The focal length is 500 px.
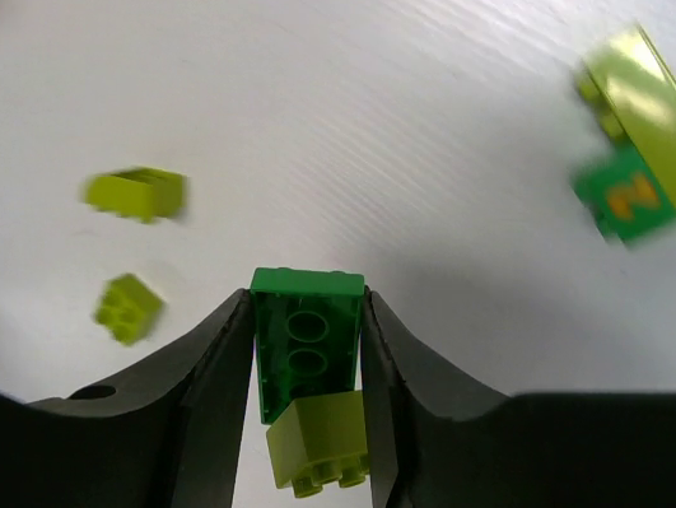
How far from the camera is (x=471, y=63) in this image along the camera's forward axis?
0.207 m

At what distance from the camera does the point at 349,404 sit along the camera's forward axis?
154 mm

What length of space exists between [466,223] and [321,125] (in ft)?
0.272

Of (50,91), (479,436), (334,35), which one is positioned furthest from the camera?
(50,91)

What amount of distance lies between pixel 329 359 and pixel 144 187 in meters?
0.154

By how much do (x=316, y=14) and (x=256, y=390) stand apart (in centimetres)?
20.9

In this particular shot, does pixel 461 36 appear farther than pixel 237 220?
No

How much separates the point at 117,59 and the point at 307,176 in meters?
0.132

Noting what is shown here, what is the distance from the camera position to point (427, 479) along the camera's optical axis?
0.183ft

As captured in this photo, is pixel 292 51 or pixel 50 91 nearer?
pixel 292 51

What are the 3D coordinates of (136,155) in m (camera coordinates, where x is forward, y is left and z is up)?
(0.288, 0.118, 0.057)

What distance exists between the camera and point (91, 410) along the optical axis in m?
0.060

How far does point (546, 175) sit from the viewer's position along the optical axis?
0.208 meters

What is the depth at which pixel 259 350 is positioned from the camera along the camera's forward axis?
14.9 centimetres

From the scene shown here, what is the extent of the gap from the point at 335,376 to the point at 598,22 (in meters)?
0.163

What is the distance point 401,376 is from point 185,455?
3.7cm

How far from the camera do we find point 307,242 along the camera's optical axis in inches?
10.27

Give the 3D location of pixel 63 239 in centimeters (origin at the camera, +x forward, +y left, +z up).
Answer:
(33.3, 18.7, 0.9)

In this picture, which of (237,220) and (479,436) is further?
(237,220)

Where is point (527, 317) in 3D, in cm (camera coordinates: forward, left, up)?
(22.8, -8.6, -2.9)

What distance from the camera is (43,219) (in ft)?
1.099

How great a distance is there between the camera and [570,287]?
0.713 ft

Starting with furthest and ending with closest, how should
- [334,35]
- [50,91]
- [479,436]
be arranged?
[50,91] > [334,35] > [479,436]
